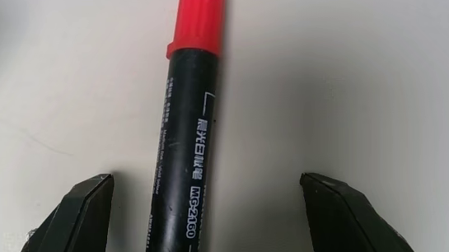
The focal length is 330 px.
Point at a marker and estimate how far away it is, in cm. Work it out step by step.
Location: (193, 53)
Edges: (160, 135), (209, 141)
Apparent span = sqrt((209 - 160)**2 + (141 - 135)**2) = 49 px
True span ~ 1.8 cm
Distance from the camera = focal length * true span / apparent span = 330 * 1.8 / 49 = 12.1 cm
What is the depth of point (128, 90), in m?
0.129
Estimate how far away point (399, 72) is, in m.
0.125
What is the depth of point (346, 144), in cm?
12.4
